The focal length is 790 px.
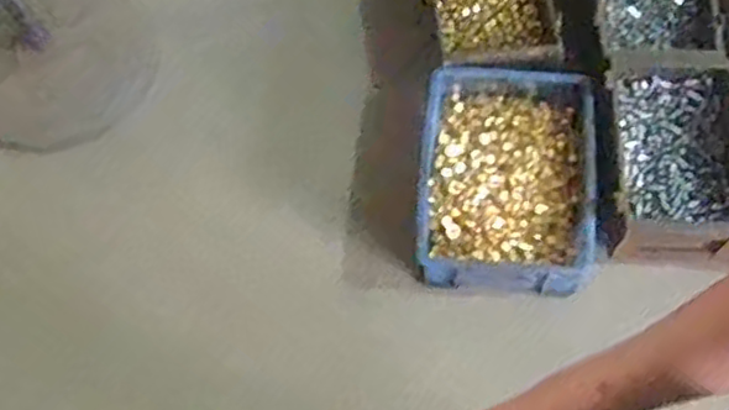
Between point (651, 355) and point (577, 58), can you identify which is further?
point (577, 58)

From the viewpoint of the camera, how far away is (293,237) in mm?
1554

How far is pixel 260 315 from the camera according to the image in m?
1.562

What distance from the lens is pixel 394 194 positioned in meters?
1.589

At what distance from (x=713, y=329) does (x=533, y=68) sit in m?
1.162

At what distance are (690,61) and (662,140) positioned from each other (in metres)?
0.207

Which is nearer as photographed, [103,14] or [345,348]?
[345,348]

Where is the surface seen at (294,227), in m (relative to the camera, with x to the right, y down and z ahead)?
(-0.131, 0.044, 1.550)

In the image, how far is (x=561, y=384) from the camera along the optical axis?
0.479 m

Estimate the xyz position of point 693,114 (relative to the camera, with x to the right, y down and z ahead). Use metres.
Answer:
(0.656, -0.181, 1.519)

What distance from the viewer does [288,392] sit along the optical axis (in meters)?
1.545

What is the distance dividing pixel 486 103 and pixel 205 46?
639 mm

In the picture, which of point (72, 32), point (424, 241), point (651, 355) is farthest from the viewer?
point (72, 32)

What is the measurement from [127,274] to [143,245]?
6.2 centimetres

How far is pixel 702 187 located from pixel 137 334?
1.103 meters

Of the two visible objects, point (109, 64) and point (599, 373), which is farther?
point (109, 64)

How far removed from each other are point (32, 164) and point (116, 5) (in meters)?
0.409

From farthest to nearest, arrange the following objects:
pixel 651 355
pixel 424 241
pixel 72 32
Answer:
pixel 72 32 > pixel 424 241 > pixel 651 355

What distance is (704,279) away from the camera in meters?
1.433

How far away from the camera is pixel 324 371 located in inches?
60.89

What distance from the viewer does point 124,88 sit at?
1.775 meters

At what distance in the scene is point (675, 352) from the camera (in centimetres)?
46.6

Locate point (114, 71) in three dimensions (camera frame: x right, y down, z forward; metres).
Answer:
(-0.528, -0.286, 1.768)
